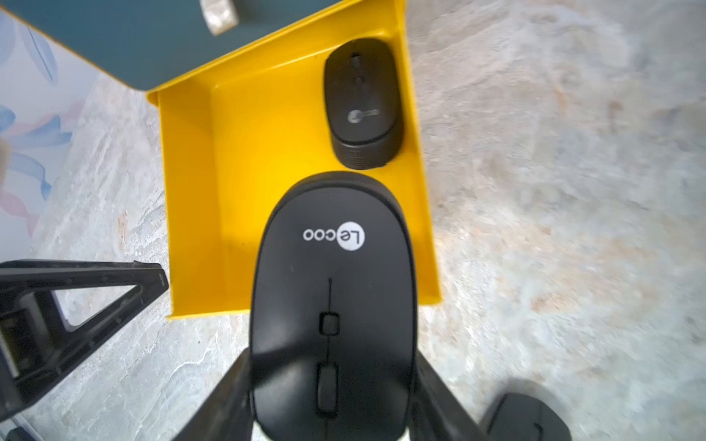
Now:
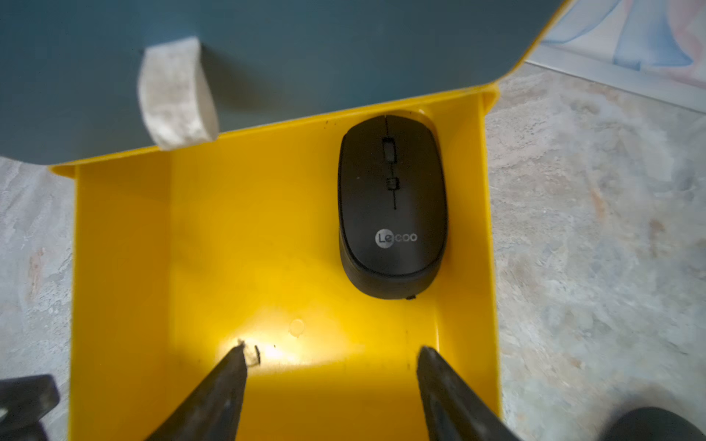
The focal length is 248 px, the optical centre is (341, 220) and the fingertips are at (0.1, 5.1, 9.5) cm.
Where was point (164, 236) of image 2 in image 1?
[211, 162]
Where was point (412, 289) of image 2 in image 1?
[380, 155]
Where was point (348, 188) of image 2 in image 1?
[330, 93]
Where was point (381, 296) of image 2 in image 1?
[361, 166]
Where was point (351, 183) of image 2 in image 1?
[332, 89]
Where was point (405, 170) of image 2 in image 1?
[367, 70]
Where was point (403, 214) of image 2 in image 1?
[367, 97]
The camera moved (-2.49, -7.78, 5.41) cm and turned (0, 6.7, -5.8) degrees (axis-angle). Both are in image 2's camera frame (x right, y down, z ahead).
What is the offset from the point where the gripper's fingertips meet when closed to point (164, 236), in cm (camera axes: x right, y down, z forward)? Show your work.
Same point in image 1: (211, 162)
Lens distortion: small, but non-square pixels can throw off triangulation
Depth by eye ≈ 17.0 cm
Right of the camera = (x − centre x) × depth / focal length = (164 − 341) × 17.0 / 248 = -12.1 cm
Down from the camera = (y − centre y) × depth / focal length = (236 − 220) × 17.0 / 248 = 1.1 cm
From the fingertips = (right, down, depth) − fingertips = (-12.1, 1.1, 17.0) − (0.1, 5.1, 9.5) = (-12.2, -4.0, 7.5) cm
Between the fingers? no
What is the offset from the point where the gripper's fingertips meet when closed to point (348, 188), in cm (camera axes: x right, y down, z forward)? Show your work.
Same point in image 1: (330, 93)
Lens distortion: small, but non-square pixels can throw off triangulation
Depth by eye ≈ 14.5 cm
Right of the camera = (x − centre x) × depth / focal length = (348 − 341) × 14.5 / 248 = 0.4 cm
Down from the camera = (y − centre y) × depth / focal length = (188 − 220) × 14.5 / 248 = -1.9 cm
From the fingertips = (right, down, depth) − fingertips = (0.4, -1.9, 14.5) − (0.1, 5.1, 9.5) = (0.3, -7.0, 5.0) cm
Between the fingers? no
